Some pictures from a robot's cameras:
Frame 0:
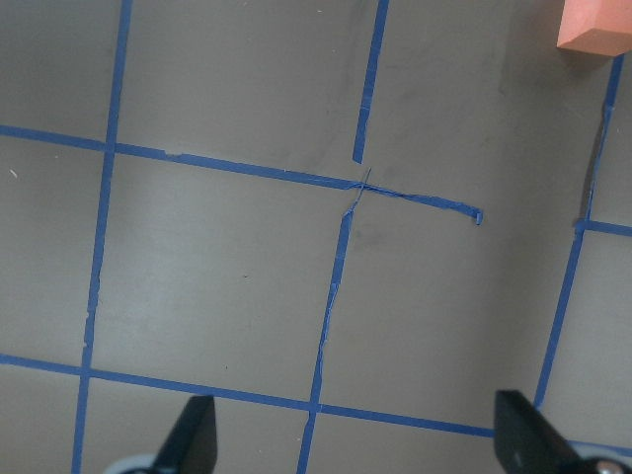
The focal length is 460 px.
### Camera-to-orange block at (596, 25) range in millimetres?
approximately 383 mm

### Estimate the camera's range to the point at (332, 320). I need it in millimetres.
approximately 477 mm

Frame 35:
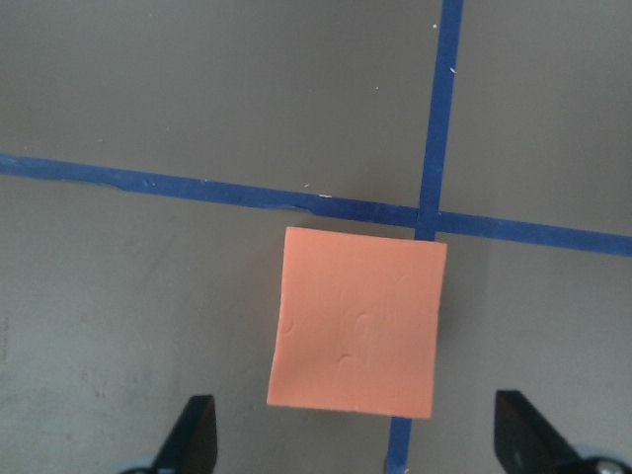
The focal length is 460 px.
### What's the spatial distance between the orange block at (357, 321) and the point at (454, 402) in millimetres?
approximately 93 mm

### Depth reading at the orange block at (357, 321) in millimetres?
approximately 159 mm

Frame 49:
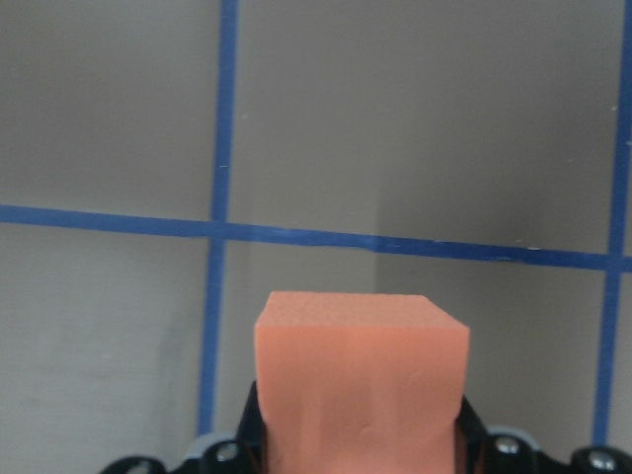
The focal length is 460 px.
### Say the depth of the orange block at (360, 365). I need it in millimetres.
approximately 123 mm

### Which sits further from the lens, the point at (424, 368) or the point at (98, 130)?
the point at (98, 130)

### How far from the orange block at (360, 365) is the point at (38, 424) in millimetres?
approximately 241 mm

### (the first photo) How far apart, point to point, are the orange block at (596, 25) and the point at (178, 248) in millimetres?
approximately 430 mm

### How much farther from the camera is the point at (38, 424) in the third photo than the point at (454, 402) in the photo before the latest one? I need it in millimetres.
50 mm

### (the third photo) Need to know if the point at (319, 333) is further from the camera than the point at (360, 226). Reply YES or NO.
NO

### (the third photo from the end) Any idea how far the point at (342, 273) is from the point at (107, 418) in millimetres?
approximately 296 mm

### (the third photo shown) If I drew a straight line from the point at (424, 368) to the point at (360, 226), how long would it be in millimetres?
approximately 151 mm

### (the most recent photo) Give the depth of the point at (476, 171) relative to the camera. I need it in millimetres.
approximately 268 mm

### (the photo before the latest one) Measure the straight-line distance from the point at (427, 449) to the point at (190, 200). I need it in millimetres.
approximately 163 mm

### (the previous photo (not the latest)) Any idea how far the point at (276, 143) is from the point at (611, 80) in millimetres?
approximately 163 mm

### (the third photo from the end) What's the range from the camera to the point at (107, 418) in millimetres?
approximately 489 mm

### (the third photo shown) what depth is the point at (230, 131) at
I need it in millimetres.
approximately 266 mm

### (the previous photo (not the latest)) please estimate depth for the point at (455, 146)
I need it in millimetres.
approximately 216 mm

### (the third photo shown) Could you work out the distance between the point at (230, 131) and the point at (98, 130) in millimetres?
approximately 76 mm

